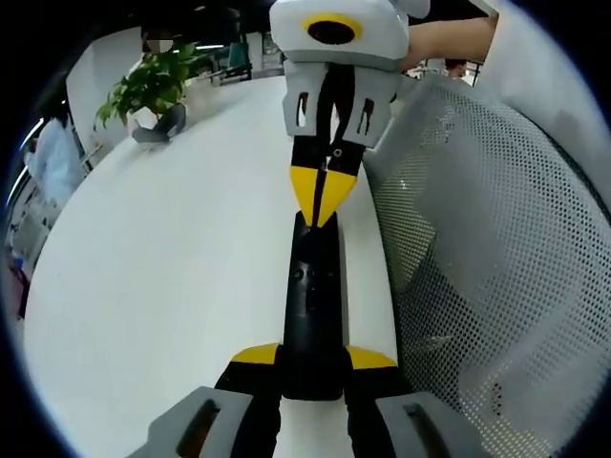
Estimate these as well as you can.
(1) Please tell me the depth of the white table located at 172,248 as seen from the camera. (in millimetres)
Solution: In camera coordinates, the white table located at 172,248 has a depth of 178 millimetres.
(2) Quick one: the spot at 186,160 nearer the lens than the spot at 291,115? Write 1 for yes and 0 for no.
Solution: 0
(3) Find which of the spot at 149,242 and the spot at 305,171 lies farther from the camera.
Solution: Comparing the spot at 149,242 with the spot at 305,171, the object at greater depth is the spot at 149,242.
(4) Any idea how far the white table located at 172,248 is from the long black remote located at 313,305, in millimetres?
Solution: Taking depth into account, the white table located at 172,248 and the long black remote located at 313,305 are 166 millimetres apart.
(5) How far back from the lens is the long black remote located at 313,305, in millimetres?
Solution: The long black remote located at 313,305 lies at roughly 127 millimetres from the camera.
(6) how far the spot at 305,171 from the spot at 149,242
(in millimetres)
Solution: The segment joining the spot at 305,171 and the spot at 149,242 has a length of 204 millimetres.
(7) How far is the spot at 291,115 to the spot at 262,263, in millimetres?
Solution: The 3D distance between the spot at 291,115 and the spot at 262,263 comes to 122 millimetres.
